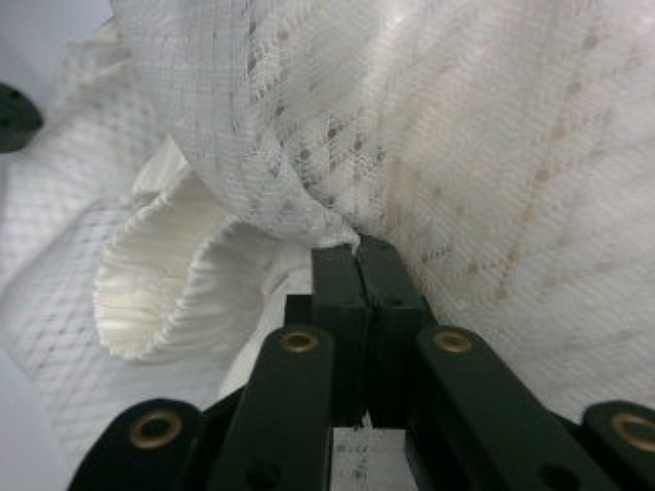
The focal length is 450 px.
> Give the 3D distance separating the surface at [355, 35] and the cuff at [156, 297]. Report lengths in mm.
126 mm.
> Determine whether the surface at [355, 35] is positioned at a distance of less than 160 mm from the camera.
Yes.
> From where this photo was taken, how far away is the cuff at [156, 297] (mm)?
174 mm.
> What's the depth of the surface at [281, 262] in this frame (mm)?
163 mm.
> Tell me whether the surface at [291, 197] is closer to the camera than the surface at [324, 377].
No.
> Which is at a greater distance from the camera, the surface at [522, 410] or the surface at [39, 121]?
The surface at [39, 121].
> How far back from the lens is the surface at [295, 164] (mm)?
113 mm.
